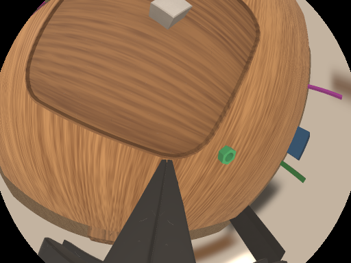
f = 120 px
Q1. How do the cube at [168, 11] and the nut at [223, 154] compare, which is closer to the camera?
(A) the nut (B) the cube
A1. B

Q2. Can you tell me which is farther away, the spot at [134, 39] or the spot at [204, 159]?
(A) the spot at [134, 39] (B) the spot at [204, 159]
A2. B

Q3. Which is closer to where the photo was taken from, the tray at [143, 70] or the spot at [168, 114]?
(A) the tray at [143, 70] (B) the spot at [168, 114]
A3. A

